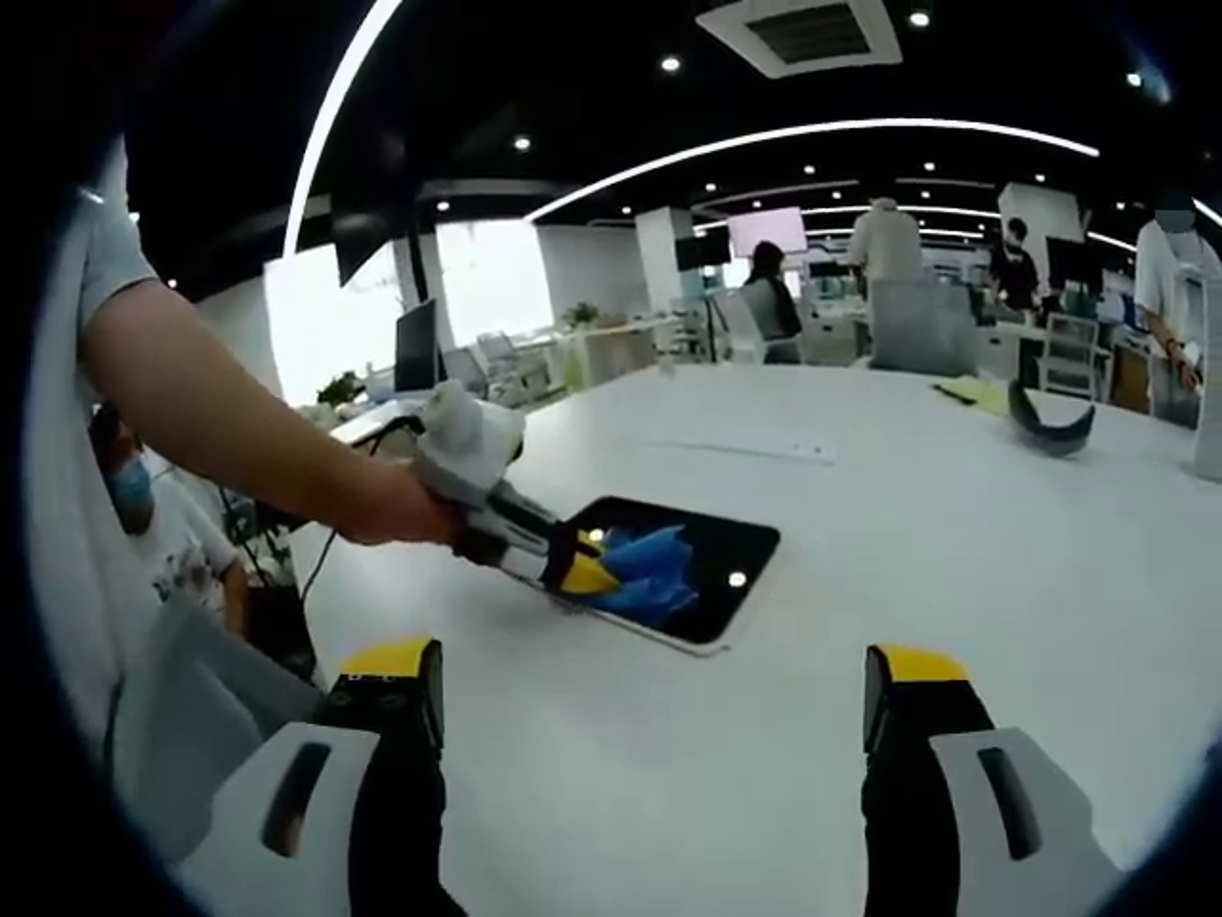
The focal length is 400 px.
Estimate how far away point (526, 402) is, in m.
3.882
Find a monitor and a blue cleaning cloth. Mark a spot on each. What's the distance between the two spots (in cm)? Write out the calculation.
Monitor: at (778, 228), depth ~ 253.1 cm
Blue cleaning cloth: at (652, 562), depth ~ 31.9 cm
Difference in the image plane ~ 220.0 cm
Depth difference = 253.1 - 31.9 = 221.2 cm
Straight-line distance = sqrt(difference in the image plane**2 + depth difference**2) = sqrt(220.0**2 + 221.2**2) = 312.0 cm
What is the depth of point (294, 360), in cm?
298.4
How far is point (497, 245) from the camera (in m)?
4.697
